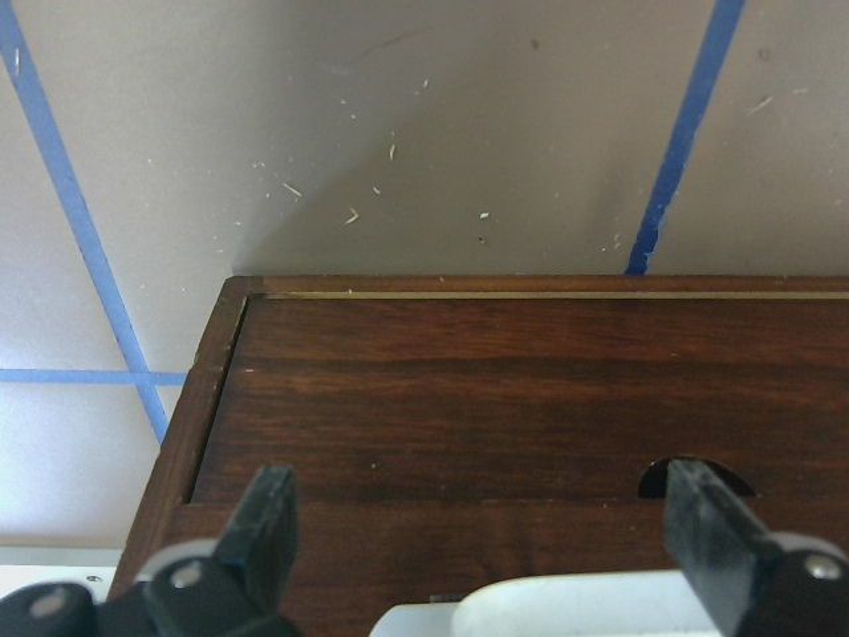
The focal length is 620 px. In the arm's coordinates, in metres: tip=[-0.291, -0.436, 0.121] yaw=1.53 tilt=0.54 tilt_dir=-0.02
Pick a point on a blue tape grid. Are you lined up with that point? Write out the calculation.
Blue tape grid: at (699, 80)
Going straight down, the gripper lands at: (462, 198)
Error right in the image ≈ 0.084 m
Error up in the image ≈ 0.046 m
Image right, in the arm's axes = (cos(yaw), sin(yaw)) = (cos(1.53), sin(1.53)) = (0.041, 0.999)
Image up, in the arm's axes = (-sin(yaw), cos(yaw)) = (-0.999, 0.041)
Move = error right * image right + error up * image up = 0.084 * (0.041, 0.999) + 0.046 * (-0.999, 0.041) = (-0.043, 0.086) m
Target = tip + move = (-0.291, -0.436) + (-0.043, 0.086) = (-0.334, -0.350) m
Length of the move = sqrt((-0.043)^2 + 0.086^2) = 0.096 m
Lined up (within 0.02 m)? 0.096 >= 0.02, so no
